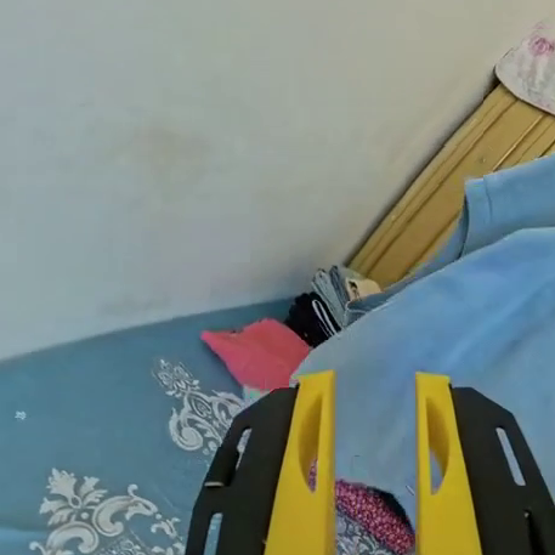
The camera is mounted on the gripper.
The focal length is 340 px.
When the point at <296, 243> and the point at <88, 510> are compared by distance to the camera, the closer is the point at <88, 510>.
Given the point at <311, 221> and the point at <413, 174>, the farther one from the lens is the point at <413, 174>.
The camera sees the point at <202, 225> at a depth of 0.94 metres.
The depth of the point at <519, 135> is 1.22 metres.
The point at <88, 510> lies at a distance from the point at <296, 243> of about 1.05 metres.
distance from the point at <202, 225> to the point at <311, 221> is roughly 0.46 metres
